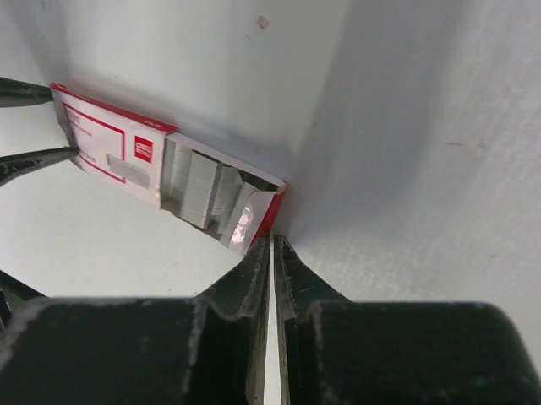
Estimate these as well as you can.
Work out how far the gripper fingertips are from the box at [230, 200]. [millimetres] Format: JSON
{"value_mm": 28}

